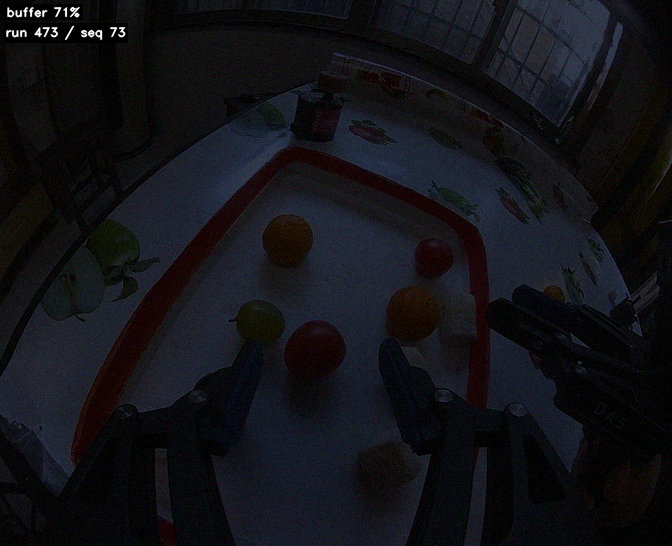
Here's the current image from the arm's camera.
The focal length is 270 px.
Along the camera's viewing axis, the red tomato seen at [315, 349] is 12.6 cm out.
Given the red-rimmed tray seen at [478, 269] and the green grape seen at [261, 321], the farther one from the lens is the red-rimmed tray.
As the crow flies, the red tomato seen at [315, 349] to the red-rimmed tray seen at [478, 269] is 16.9 cm.
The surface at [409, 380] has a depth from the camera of 8.8 cm.
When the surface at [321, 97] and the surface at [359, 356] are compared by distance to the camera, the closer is the surface at [359, 356].
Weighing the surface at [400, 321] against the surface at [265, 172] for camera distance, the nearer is the surface at [400, 321].
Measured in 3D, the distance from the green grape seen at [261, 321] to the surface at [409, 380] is 8.3 cm.
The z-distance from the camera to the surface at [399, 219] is 25.2 cm.
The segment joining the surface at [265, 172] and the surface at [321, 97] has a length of 15.8 cm.
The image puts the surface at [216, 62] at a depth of 106.7 cm.
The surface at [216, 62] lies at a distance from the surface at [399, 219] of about 162.2 cm.
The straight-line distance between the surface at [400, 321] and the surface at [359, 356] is 3.4 cm.
